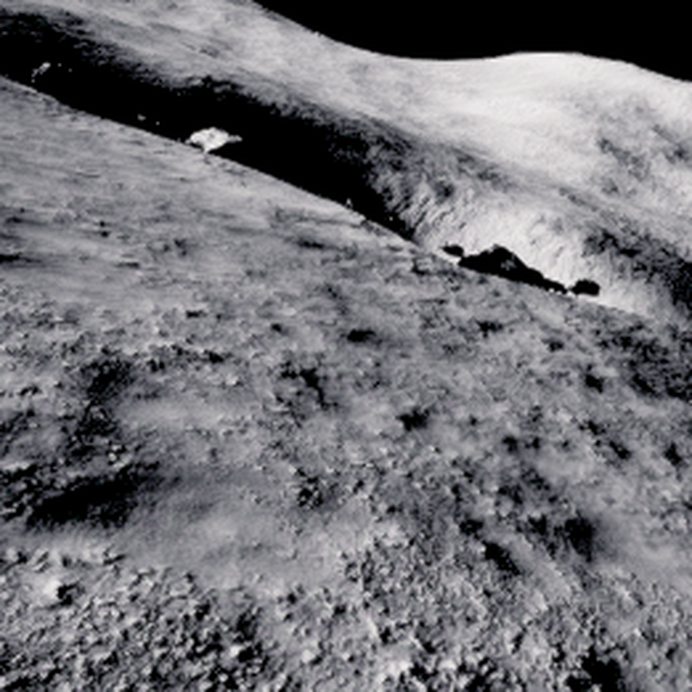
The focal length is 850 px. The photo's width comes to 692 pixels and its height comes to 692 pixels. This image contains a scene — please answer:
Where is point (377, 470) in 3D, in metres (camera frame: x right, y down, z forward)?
(0.27, 1.00, 6.56)

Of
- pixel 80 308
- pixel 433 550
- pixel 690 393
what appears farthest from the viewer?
pixel 690 393

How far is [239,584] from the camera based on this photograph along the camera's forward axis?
4374mm

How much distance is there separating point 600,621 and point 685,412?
8187mm

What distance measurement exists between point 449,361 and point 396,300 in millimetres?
2443

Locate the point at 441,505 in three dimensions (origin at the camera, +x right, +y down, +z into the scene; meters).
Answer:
(0.75, 1.24, 6.40)

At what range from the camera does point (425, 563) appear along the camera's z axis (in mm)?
5367

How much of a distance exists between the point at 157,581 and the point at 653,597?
389cm

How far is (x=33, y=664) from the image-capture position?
3.32 meters

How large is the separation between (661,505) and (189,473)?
534 centimetres

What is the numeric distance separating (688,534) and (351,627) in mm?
4946

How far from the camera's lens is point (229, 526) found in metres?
4.94

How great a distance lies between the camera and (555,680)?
14.8 feet

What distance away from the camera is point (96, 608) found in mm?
3786

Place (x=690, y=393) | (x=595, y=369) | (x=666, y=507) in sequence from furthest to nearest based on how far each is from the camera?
(x=690, y=393)
(x=595, y=369)
(x=666, y=507)

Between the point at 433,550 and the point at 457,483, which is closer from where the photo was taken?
the point at 433,550

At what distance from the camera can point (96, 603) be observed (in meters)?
3.82

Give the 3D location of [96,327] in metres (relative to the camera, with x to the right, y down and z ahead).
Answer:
(-2.05, -0.12, 7.28)

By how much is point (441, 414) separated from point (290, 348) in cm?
167

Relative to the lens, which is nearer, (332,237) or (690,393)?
(690,393)

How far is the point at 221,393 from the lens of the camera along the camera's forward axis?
6.82m

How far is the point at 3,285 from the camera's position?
7.48 metres
